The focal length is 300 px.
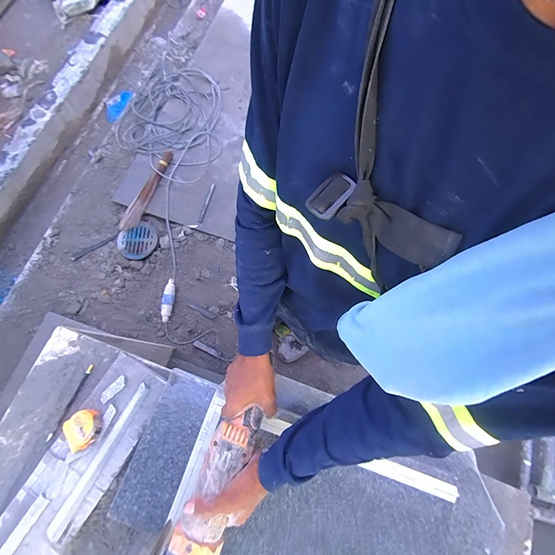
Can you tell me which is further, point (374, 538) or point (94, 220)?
point (94, 220)

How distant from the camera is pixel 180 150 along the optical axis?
1.572 meters

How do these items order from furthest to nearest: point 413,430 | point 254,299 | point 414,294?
point 254,299 > point 413,430 > point 414,294

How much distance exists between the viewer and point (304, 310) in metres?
0.460

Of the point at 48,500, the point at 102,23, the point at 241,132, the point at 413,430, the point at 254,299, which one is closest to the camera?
the point at 413,430

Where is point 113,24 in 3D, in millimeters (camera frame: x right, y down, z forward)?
(-987, -1517, 1804)

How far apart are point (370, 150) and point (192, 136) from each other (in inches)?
63.90

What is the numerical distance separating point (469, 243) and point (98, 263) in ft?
5.257

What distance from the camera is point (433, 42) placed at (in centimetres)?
15.0

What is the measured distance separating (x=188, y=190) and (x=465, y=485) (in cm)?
148.9

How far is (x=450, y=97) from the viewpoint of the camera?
0.155 meters

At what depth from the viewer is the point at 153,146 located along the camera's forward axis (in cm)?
155.9

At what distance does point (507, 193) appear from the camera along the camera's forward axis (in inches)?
6.24

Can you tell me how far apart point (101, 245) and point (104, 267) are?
4.46 inches

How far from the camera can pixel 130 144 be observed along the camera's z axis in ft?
5.099

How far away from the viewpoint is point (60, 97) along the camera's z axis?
1660 millimetres

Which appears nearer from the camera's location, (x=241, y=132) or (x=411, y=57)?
(x=411, y=57)

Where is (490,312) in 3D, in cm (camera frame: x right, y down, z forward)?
(12.4, 2.0, 17.6)

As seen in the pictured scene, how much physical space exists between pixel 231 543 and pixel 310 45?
657 mm

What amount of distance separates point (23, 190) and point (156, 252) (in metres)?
0.850

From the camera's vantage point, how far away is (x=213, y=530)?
42.6 centimetres

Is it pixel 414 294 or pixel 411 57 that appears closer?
pixel 411 57

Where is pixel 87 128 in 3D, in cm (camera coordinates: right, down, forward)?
(-115.2, -90.2, 182.5)
